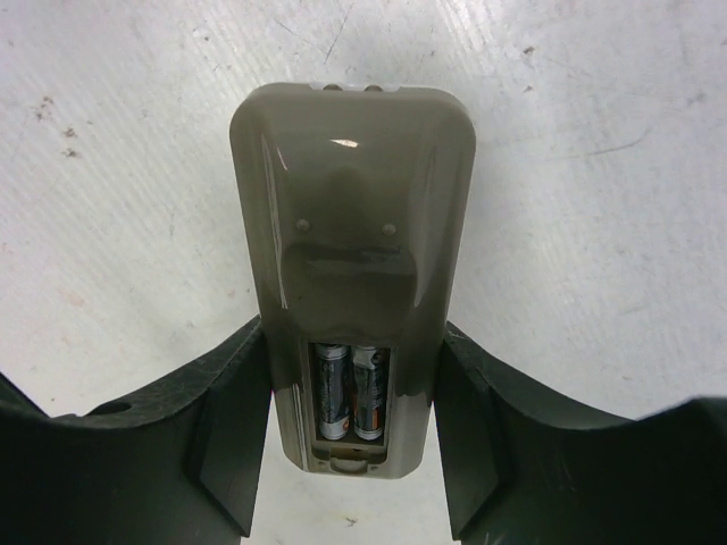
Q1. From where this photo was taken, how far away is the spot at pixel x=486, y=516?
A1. 0.083 m

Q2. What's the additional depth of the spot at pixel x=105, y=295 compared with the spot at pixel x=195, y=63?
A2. 0.046 m

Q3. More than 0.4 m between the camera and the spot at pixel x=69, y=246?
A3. Nope

